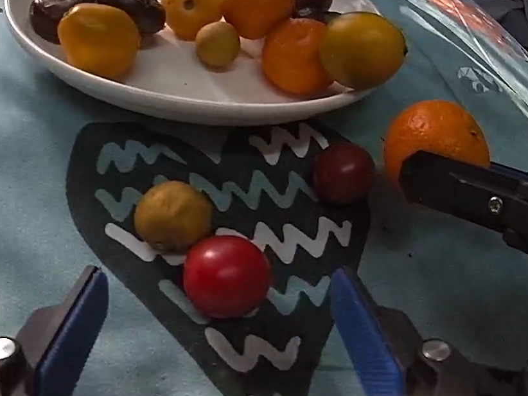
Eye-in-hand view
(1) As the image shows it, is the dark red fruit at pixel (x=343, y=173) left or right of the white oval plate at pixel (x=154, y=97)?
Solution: right
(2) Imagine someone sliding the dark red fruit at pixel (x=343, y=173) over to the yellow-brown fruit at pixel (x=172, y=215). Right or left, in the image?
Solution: left
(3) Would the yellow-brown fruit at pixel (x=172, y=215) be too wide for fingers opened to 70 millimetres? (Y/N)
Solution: N.
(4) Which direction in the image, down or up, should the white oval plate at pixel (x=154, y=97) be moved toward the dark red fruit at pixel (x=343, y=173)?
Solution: down
